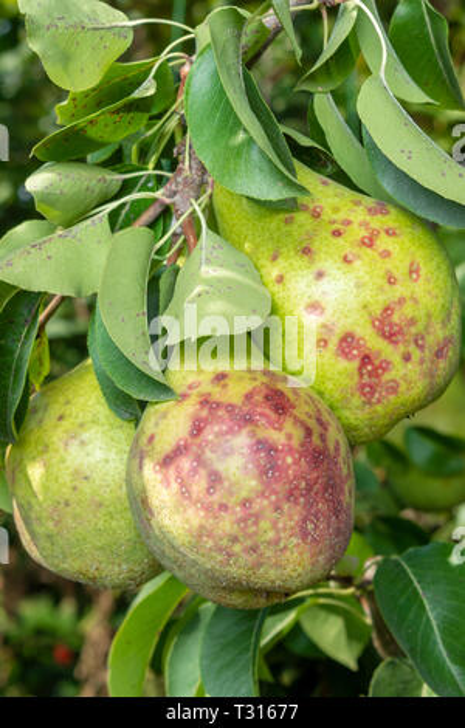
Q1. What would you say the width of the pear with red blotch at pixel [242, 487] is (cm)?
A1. Edge to edge, the pear with red blotch at pixel [242, 487] spans 7.3 cm.

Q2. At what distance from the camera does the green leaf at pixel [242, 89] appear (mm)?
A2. The distance between the lens and the green leaf at pixel [242, 89] is 437 mm.

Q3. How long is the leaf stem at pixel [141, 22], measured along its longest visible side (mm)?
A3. The true length of the leaf stem at pixel [141, 22], not its pixel size, is 34 mm.

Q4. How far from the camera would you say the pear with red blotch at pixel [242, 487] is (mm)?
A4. Along the camera's viewing axis, the pear with red blotch at pixel [242, 487] is 409 mm out.

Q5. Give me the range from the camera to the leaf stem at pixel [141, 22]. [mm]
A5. The camera is separated from the leaf stem at pixel [141, 22] by 469 mm.

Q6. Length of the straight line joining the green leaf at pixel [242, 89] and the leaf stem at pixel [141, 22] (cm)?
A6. From the green leaf at pixel [242, 89] to the leaf stem at pixel [141, 22] it is 5.4 cm.

